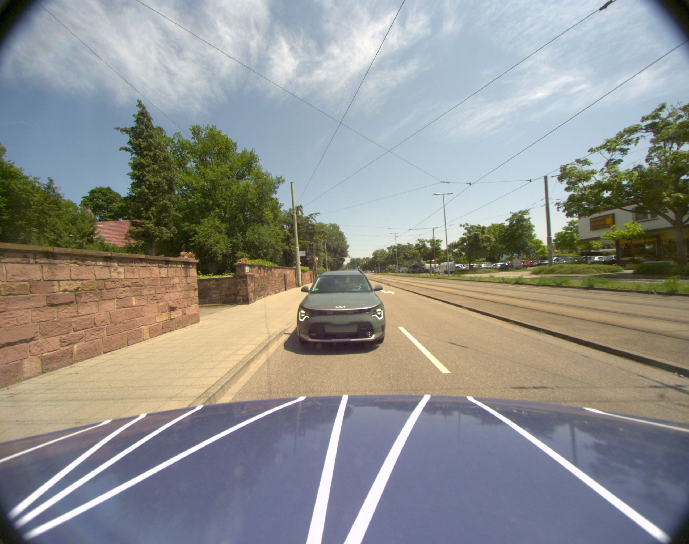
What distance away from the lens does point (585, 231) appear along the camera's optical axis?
28.6m

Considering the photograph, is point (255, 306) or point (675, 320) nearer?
point (675, 320)

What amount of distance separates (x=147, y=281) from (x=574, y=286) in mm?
17348

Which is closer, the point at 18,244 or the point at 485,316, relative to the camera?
the point at 485,316

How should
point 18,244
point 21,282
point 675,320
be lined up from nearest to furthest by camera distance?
point 21,282, point 675,320, point 18,244

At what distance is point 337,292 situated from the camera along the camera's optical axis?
25.5ft

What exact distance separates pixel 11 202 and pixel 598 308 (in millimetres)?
43723

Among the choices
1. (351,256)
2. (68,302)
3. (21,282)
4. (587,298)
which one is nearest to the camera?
(21,282)

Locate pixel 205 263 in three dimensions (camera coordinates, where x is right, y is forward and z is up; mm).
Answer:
(-24367, 41976, 1858)

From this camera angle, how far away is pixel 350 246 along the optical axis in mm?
76130

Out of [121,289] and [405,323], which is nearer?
[121,289]

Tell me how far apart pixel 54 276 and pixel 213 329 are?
3757 mm

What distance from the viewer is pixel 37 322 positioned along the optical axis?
12.0 ft

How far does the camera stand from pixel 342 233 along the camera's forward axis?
7740cm

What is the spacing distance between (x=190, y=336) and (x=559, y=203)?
2750 cm

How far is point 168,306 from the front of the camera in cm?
634

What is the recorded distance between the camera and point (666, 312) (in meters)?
6.94

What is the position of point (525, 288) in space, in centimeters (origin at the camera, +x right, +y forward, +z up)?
(1070, 1440, -82)

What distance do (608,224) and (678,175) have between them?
39.0ft

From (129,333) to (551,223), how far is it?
1345 inches

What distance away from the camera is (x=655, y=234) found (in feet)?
78.1

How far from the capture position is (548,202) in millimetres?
25747

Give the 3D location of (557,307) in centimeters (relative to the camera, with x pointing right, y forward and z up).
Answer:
(739, 846, -115)
